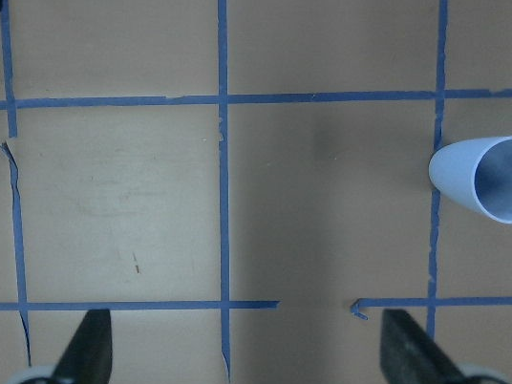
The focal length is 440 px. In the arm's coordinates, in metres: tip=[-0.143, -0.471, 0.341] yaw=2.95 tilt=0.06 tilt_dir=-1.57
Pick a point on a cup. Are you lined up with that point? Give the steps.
Cup: at (470, 171)
Spot straight below the gripper: (225, 193)
Offset right in the image ≈ 0.216 m
Offset up in the image ≈ 0.029 m
Image right, in the arm's axes = (cos(yaw), sin(yaw)) = (cos(2.95), sin(2.95)) = (-0.982, 0.190)
Image up, in the arm's axes = (-sin(yaw), cos(yaw)) = (-0.190, -0.982)
Move = offset right × image right + offset up × image up = 0.216 × (-0.982, 0.190) + 0.029 × (-0.190, -0.982) = (-0.218, 0.013) m
New position = tip + move = (-0.143, -0.471) + (-0.218, 0.013) = (-0.361, -0.458) m
Length of the move = √((-0.218)² + 0.013²) = 0.218 m
Lined up (within 0.02 m)? 0.218 ≥ 0.02, so no
